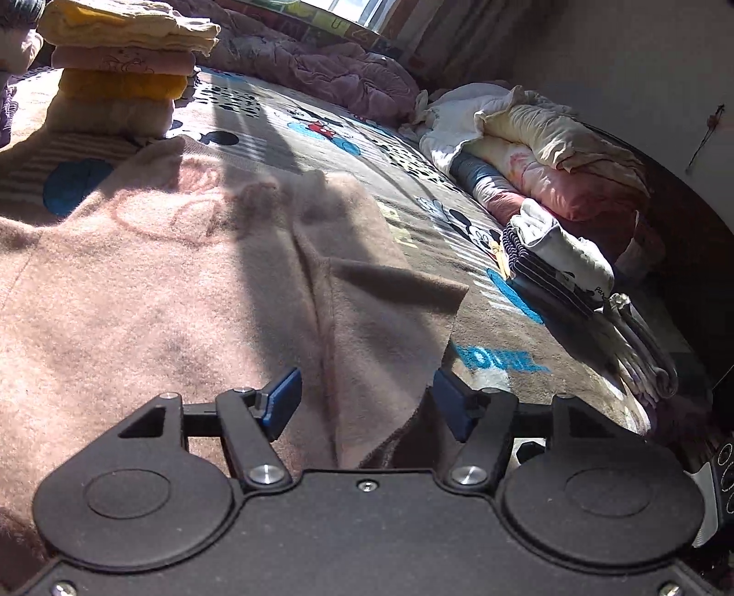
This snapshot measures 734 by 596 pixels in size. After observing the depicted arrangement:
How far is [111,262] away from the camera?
19.3 cm

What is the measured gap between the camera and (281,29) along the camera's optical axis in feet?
4.177

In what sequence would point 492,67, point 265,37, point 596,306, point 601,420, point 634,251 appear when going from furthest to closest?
point 492,67
point 265,37
point 634,251
point 596,306
point 601,420

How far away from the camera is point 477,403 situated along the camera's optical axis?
99 millimetres

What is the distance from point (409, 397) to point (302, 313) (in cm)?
10.0

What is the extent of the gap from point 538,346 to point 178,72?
621 millimetres

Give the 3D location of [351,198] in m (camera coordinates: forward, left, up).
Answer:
(0.409, 0.021, 0.120)

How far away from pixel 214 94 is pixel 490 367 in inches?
33.85

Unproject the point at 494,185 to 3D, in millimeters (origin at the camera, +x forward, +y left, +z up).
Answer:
(908, -363, 319)

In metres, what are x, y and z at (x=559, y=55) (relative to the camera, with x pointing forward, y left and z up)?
(1.336, -1.068, 1.348)

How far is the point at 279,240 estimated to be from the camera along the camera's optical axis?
30.5cm

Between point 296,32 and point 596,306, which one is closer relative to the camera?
point 596,306

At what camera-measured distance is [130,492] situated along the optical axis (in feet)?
0.149

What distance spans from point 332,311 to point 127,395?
145 mm

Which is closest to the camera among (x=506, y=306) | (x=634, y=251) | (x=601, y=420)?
(x=601, y=420)

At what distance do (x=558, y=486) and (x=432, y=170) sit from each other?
1.065 meters

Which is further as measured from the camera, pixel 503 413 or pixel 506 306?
pixel 506 306

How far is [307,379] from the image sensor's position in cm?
21.0

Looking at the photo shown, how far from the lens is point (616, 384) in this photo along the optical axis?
1.594ft

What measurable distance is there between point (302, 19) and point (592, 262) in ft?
5.525

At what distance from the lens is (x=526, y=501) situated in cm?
4.8

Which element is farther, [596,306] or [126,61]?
[596,306]

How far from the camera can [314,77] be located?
1255mm
